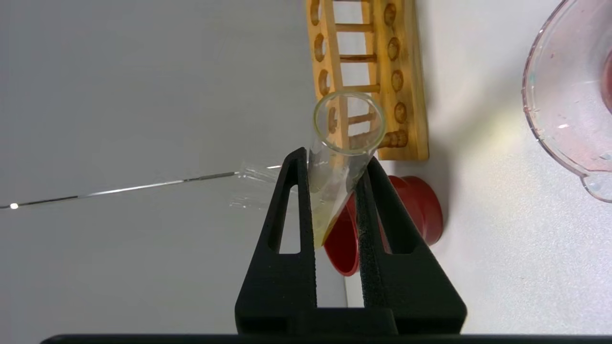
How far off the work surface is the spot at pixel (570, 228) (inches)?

0.0 in.

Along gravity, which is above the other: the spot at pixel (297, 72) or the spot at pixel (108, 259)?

The spot at pixel (108, 259).

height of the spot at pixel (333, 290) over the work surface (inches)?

0.8 in.

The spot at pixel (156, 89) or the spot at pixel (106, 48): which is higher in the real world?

The spot at pixel (106, 48).

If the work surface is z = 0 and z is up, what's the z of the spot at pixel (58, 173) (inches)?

14.1 in.

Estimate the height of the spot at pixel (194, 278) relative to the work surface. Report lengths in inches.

8.8 in.

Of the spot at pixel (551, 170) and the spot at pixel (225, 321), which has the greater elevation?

The spot at pixel (225, 321).

